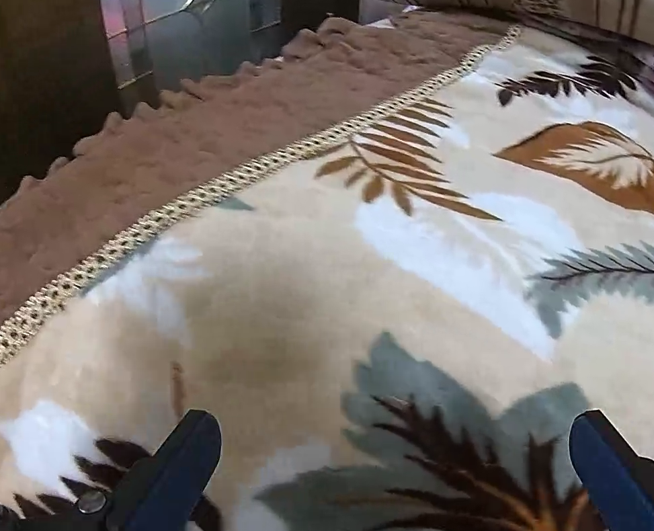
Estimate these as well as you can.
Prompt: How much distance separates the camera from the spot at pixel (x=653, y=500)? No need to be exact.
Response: Roughly 0.05m.

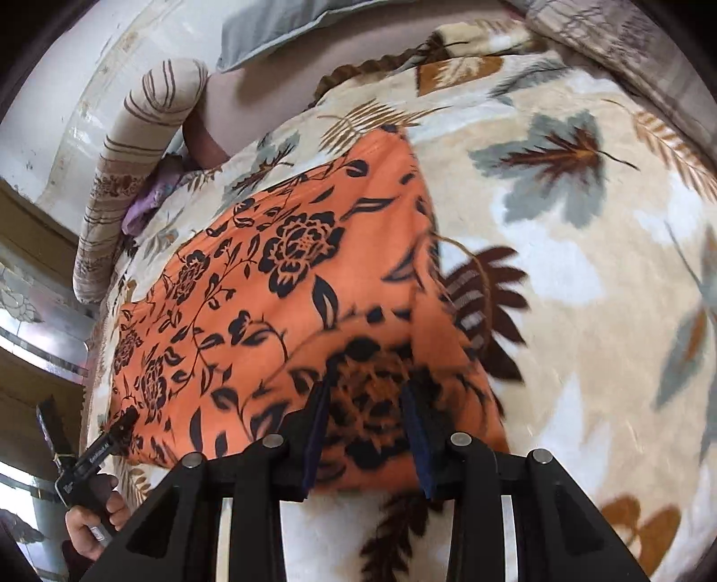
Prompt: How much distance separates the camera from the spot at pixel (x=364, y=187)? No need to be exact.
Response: Roughly 0.19m.

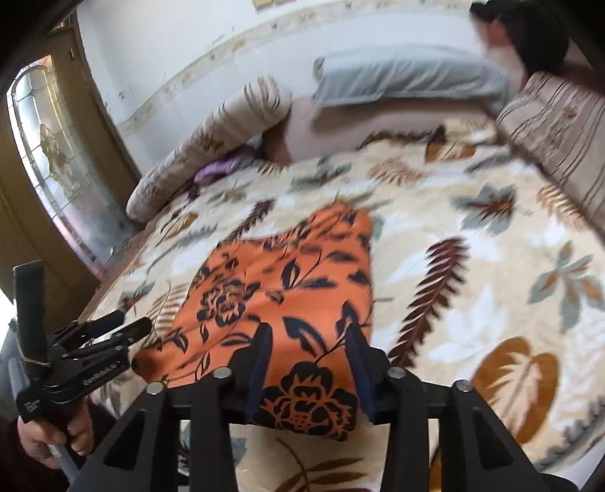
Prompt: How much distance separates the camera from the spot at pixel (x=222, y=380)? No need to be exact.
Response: Roughly 0.06m.

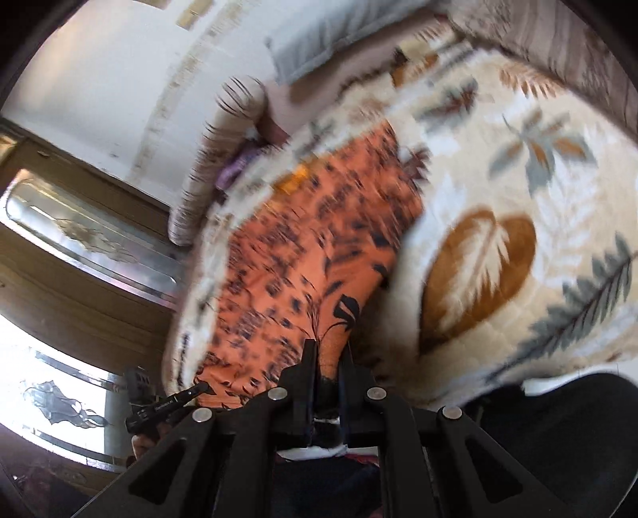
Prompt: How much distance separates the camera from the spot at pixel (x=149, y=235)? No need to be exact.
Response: Roughly 1.12m.

